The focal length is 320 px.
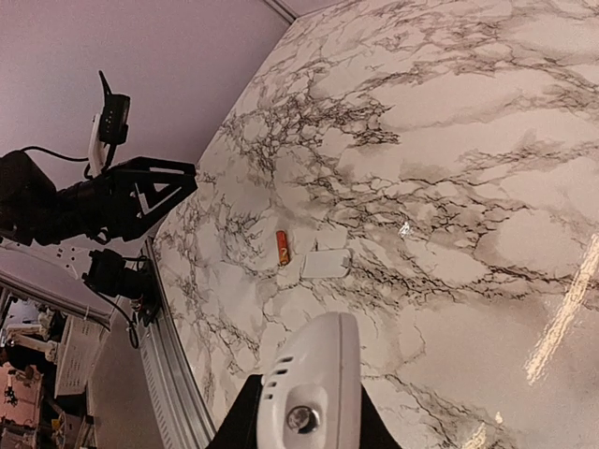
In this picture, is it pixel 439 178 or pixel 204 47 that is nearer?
pixel 439 178

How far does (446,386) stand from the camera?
0.594 feet

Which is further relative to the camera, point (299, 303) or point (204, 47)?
point (204, 47)

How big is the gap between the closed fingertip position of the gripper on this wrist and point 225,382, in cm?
29.9

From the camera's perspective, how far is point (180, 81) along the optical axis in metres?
0.726

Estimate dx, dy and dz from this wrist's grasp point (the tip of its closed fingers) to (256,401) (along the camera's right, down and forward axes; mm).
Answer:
(-11, -5, -21)

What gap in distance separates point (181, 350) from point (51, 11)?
2.621 feet

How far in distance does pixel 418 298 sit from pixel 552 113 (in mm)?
189

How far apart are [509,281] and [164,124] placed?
78.5 cm

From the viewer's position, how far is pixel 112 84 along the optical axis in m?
0.645

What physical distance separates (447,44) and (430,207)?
0.213m

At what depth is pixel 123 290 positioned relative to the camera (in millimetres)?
587

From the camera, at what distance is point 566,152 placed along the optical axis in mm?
175

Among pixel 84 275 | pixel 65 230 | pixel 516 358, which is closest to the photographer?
pixel 516 358

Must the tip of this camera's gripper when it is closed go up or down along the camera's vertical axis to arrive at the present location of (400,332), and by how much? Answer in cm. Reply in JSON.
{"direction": "down", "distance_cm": 3.3}

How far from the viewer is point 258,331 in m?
0.342

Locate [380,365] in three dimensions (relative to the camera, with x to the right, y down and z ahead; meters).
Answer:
(0.068, 0.110, 0.226)

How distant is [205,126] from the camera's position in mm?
797

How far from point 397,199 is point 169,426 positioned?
1.429ft

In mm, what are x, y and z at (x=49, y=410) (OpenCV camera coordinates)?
(-2527, 1954, 2282)

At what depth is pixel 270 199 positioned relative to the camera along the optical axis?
44.0 centimetres

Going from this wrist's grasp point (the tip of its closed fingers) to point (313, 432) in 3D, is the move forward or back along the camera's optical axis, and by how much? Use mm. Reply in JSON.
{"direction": "back", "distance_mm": 46}

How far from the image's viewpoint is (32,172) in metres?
0.235

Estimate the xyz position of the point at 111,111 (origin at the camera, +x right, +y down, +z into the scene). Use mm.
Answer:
(-185, -113, 282)

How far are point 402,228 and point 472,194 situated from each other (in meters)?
0.067

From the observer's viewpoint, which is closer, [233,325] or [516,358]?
[516,358]

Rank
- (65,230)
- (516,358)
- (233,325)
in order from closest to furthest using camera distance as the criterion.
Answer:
(516,358), (65,230), (233,325)
